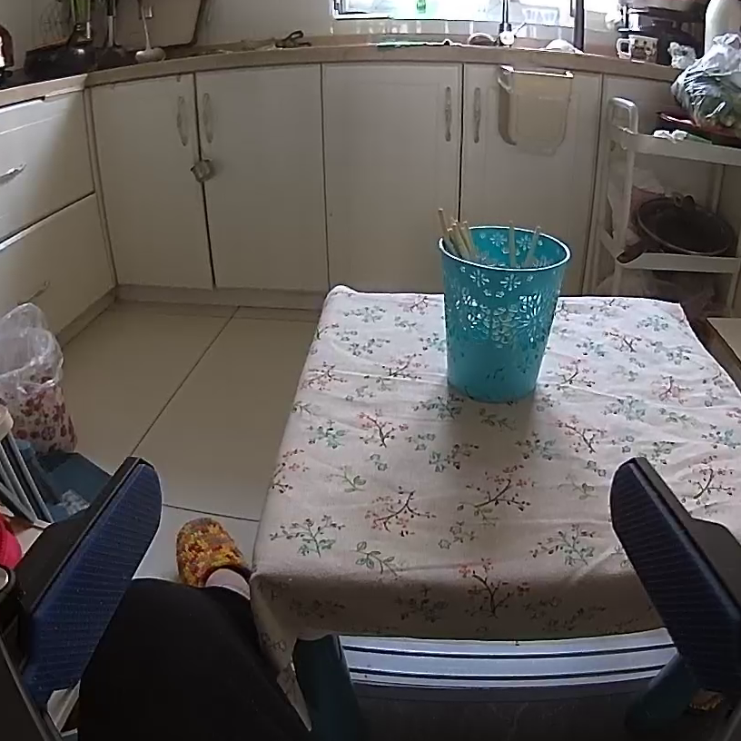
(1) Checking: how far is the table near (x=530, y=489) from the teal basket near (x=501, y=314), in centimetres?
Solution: It's about 16.9 centimetres.
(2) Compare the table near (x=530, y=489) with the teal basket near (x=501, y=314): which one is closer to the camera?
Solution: The table is nearer the lens.
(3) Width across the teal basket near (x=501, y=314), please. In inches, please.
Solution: I'd put it at 4.5 inches.
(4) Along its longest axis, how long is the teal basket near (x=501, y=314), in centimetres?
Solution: close to 19.8 centimetres
